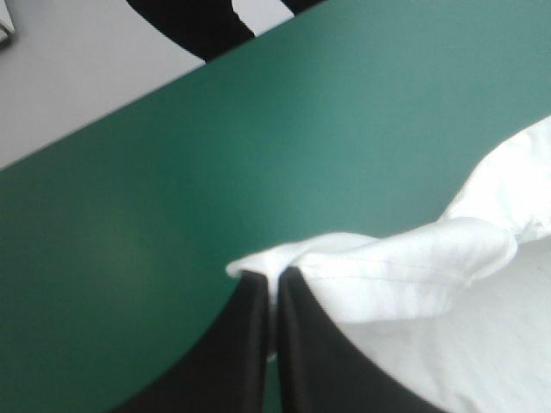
between the spot at [317, 305] and the spot at [345, 209] which is further from camera
Answer: The spot at [345, 209]
distance from camera to the spot at [295, 52], in millimeters?
Answer: Approximately 496mm
Camera distance of the spot at [101, 163], in millimeters?
Answer: Approximately 509mm
